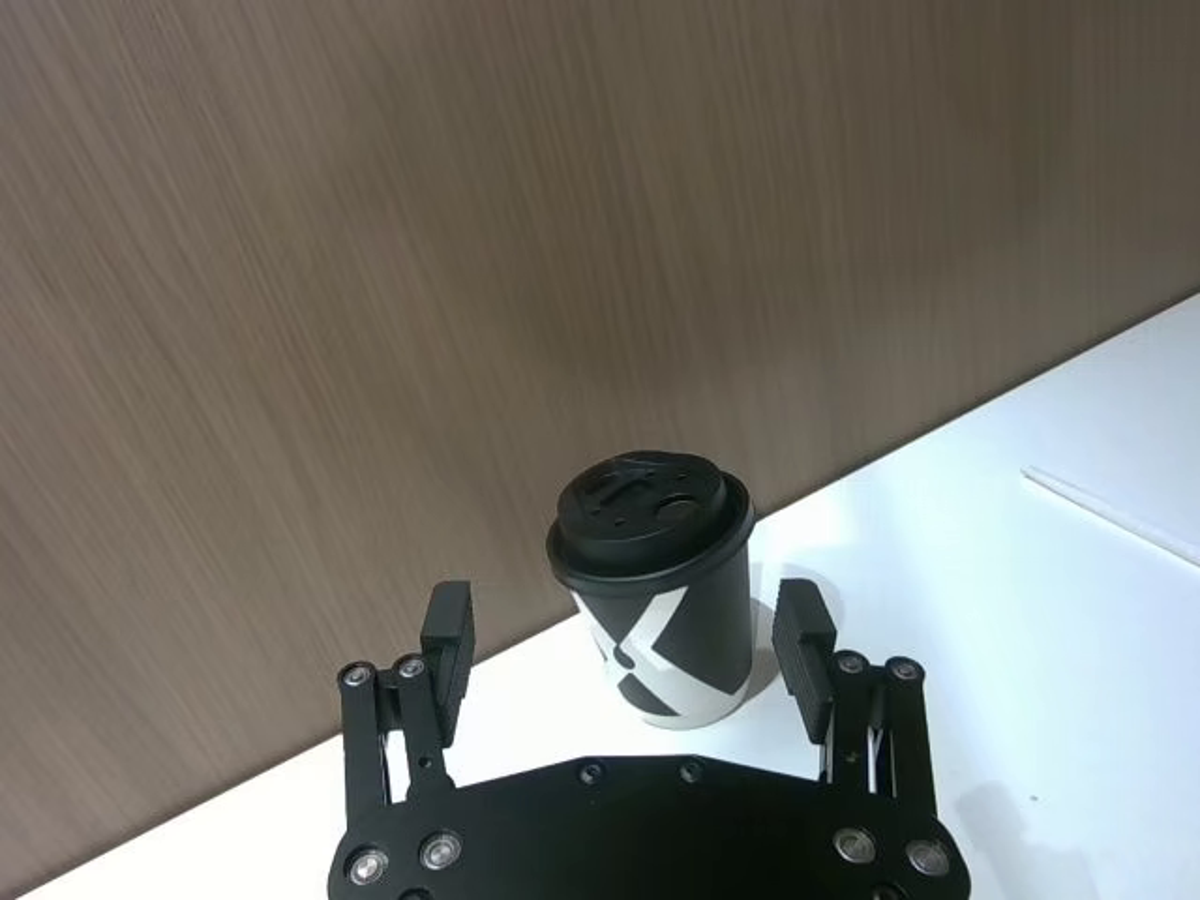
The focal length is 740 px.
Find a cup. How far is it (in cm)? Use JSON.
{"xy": [651, 529], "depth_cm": 28.8}
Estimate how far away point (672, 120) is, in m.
0.371
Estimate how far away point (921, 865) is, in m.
0.110
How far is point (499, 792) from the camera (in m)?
0.123
